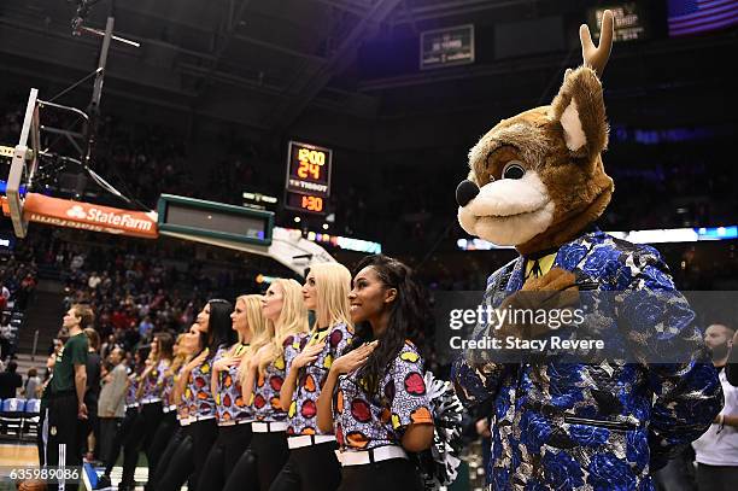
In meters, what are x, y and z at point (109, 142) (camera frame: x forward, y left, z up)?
(20.14, 7.99, 3.15)

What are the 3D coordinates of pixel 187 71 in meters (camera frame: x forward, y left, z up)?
(17.98, 4.98, 4.76)

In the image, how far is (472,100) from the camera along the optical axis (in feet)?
70.8

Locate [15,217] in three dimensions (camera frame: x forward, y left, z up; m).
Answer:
(6.52, 3.52, 0.28)

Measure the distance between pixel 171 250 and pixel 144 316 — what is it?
194 inches

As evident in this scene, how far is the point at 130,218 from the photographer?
24.4 ft

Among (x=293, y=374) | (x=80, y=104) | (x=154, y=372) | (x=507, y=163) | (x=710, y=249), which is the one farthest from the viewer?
(x=710, y=249)

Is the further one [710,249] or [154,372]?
[710,249]

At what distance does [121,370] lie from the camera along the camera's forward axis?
9.91m

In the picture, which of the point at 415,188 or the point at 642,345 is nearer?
the point at 642,345

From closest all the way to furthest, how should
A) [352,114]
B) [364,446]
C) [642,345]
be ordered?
1. [642,345]
2. [364,446]
3. [352,114]

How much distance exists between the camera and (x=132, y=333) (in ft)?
49.2

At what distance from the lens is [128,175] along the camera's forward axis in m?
20.1

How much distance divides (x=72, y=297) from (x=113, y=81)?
23.1 ft

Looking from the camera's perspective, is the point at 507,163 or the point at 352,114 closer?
the point at 507,163

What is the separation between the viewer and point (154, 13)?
52.2ft

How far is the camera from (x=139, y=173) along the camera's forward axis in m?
20.3

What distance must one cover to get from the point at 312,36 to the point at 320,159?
8.49 metres

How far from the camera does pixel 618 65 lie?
19.5m

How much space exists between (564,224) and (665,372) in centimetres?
46

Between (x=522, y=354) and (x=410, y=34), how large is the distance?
19.2 m

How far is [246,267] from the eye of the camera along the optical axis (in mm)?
22094

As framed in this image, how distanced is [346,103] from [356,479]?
20.8m
